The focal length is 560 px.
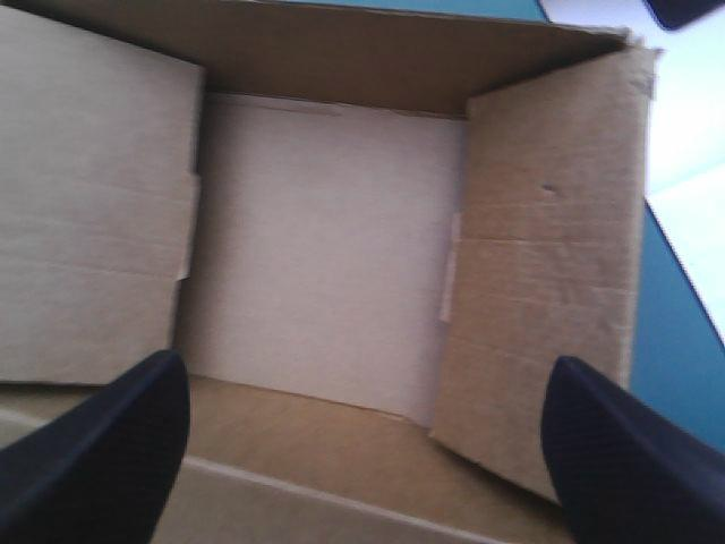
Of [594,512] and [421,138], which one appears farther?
[421,138]

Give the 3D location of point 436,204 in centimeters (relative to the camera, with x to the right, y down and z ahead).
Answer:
(4.5, -2.4, 33.1)

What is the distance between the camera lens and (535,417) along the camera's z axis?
0.751 feet

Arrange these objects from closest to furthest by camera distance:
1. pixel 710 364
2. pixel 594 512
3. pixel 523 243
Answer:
pixel 594 512 → pixel 523 243 → pixel 710 364

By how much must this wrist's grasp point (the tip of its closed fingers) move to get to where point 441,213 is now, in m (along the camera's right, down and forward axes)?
(0.046, -0.051, 0.207)

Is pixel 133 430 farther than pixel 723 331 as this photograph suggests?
No

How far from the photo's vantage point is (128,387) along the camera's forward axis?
99 mm

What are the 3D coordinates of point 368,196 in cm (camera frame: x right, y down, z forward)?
(0.5, -3.0, 33.9)

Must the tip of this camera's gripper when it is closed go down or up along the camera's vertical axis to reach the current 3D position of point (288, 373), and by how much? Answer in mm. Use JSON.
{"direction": "down", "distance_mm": 46}

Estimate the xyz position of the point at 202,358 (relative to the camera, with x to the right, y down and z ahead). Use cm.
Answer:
(-9.8, 7.0, 34.6)

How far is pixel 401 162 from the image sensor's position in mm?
337

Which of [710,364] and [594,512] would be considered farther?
[710,364]

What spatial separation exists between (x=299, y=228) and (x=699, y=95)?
0.245 metres

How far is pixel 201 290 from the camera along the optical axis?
1.158 ft

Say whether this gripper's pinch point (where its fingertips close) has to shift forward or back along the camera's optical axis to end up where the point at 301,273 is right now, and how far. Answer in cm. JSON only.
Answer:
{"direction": "forward", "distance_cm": 22.2}

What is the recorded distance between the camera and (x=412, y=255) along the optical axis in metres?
0.331

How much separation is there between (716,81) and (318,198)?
0.240 metres

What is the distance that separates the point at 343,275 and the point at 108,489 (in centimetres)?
25.5

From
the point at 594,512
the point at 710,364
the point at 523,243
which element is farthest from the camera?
the point at 710,364

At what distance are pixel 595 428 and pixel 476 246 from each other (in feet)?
0.607

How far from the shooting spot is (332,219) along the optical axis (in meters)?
0.344

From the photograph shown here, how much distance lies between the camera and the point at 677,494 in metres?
0.075

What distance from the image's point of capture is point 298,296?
34.4 cm

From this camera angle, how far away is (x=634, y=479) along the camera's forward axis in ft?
0.284

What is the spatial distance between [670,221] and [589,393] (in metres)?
0.259

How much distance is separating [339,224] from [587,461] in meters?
0.252

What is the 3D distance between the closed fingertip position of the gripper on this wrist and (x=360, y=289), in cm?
21.4
